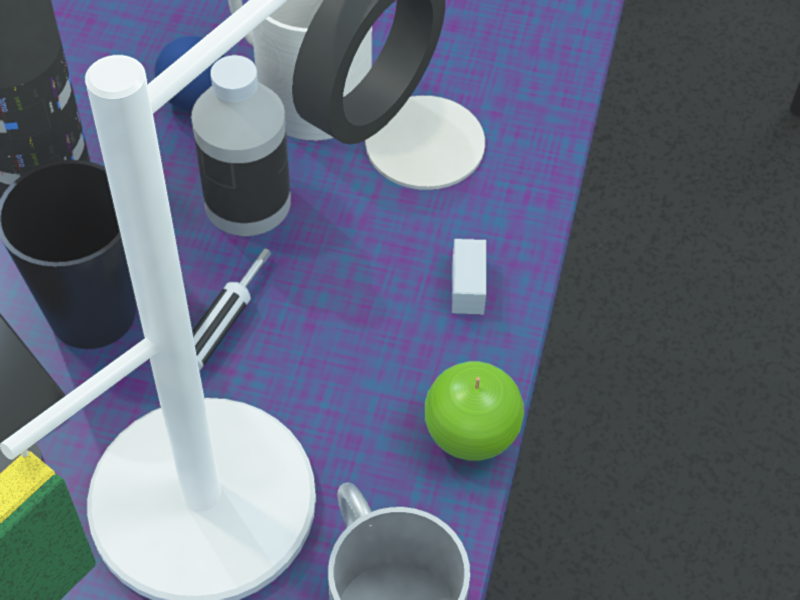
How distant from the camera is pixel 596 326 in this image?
80.11 inches

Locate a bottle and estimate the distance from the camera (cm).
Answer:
[242,150], 96.0 cm

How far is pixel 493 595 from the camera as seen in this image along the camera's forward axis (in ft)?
5.904

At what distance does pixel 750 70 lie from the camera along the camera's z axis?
2326 mm

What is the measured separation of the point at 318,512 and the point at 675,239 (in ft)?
4.324

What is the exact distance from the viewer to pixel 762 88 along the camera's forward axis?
2304mm

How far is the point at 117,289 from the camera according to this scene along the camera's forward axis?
0.932 m

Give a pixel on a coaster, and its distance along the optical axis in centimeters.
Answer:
(428, 144), 108.5 centimeters

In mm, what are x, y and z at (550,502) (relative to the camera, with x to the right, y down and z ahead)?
(197, 266, 1875)

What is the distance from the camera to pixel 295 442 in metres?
0.926

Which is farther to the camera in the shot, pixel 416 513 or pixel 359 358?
pixel 359 358

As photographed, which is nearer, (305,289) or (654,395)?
(305,289)

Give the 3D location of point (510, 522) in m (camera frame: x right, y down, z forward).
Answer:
(0.144, 0.289, 1.857)

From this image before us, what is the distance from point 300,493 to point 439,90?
372 millimetres

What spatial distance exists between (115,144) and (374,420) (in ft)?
1.269

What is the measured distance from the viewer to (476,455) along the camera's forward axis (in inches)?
35.70

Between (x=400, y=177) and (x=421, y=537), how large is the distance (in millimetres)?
316

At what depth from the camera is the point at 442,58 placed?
3.747 feet
